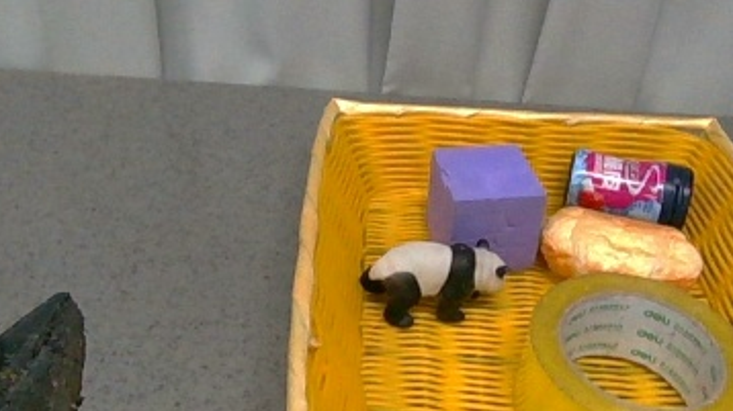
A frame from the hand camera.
In the photo, is the golden bread roll right or left of the yellow basket at (390, 405)? Answer: Right
If the gripper moves 20 cm forward, will its fingertips overshoot the golden bread roll? Answer: No
In which vertical direction, as seen in the image, should the gripper move to get closer to the yellow basket at (390, 405)? Answer: Down
On screen, is the golden bread roll positioned down or up compared with the yellow basket at (390, 405)? Answer: Up
